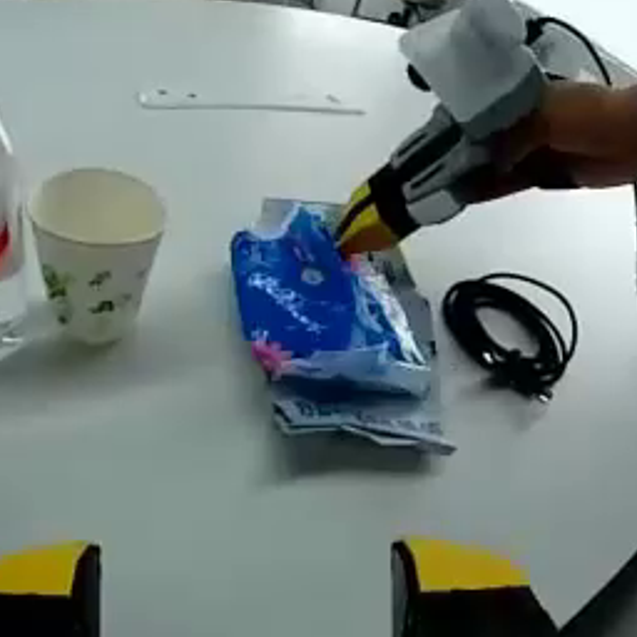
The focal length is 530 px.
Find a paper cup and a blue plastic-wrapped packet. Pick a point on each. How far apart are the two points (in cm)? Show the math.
Paper cup: at (95, 215), depth ≈ 27.8 cm
Blue plastic-wrapped packet: at (322, 314), depth ≈ 31.5 cm
Offset in the image plane ≈ 13.9 cm
Depth offset = 31.5 - 27.8 = 3.7 cm
Straight-line distance = √(offset in the image plane² + depth offset²) = √(13.9² + 3.7²) = 14.4 cm
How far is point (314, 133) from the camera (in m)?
0.55
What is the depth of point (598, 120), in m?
0.24
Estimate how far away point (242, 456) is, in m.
0.26
